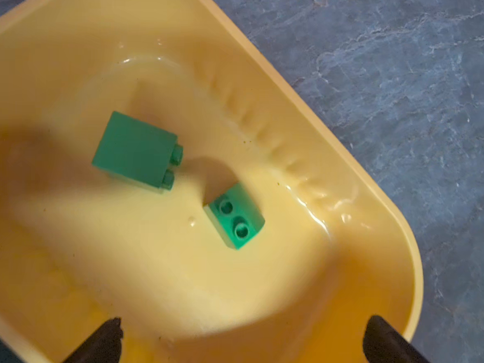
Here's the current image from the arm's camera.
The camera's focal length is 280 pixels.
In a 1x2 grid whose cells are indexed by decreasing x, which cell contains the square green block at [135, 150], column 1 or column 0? Column 1.
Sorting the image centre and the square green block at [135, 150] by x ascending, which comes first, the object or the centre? The object.
